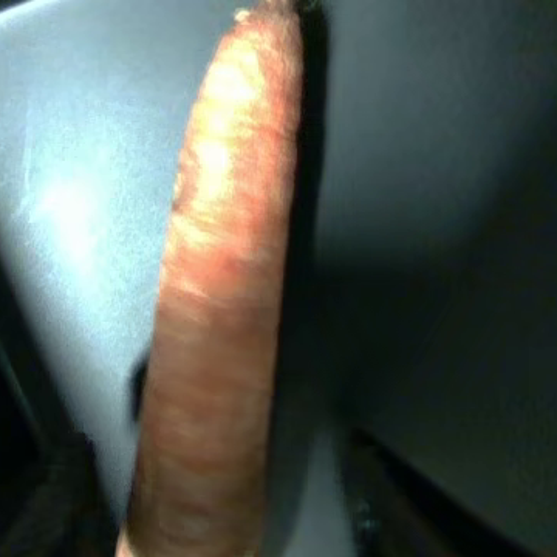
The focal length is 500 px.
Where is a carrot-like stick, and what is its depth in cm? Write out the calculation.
Pixel: (197, 500)
Opposite edges: (161, 271), (280, 289)
Apparent size = √((280 - 161)² + (289 - 271)²) = 120 px
Actual size ≈ 1.9 cm
Distance from the camera = focal length × actual size / apparent size = 500 × 1.9 / 120 = 7.9 cm
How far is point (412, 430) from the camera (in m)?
0.099
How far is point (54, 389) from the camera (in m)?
0.108
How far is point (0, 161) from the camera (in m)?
0.094
